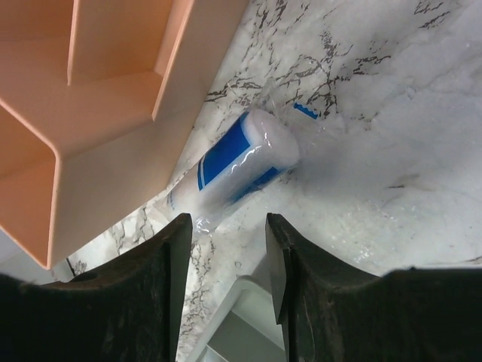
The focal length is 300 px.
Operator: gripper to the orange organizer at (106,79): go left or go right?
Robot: left
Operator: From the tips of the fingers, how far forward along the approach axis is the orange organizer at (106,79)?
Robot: 4.0 cm
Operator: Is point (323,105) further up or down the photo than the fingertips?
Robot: up
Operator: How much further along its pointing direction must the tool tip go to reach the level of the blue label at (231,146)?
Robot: 1.8 cm
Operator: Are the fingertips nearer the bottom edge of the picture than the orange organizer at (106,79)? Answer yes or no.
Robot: yes
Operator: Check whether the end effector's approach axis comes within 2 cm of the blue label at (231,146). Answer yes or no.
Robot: no
